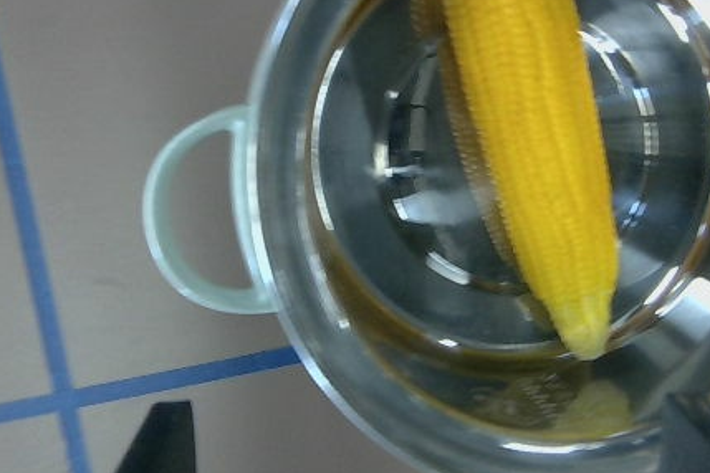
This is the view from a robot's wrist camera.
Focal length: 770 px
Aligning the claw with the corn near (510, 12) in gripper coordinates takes 4.5 centimeters right and 9.2 centimeters up.
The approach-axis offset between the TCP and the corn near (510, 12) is 14.4 centimeters.
